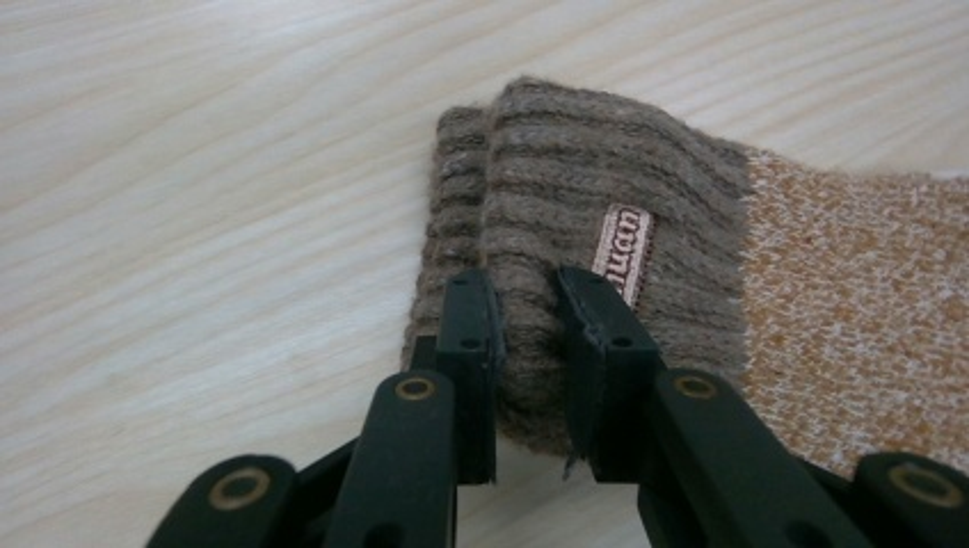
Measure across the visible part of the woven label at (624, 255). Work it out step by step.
Real size ≈ 1.2 cm
Edge pixels: (596, 248), (645, 260)
Apparent size = √((645 - 596)² + (260 - 248)²) = 50 px
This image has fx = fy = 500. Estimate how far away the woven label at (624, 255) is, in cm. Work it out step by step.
Depth = focal length · real size / apparent size = 500 · 1.2 / 50 = 12.0 cm
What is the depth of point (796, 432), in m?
0.123
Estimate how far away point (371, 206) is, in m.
0.140
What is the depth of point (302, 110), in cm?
14.5
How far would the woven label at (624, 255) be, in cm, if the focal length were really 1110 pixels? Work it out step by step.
Depth = focal length · real size / apparent size = 1110 · 1.2 / 50 = 26.6 cm
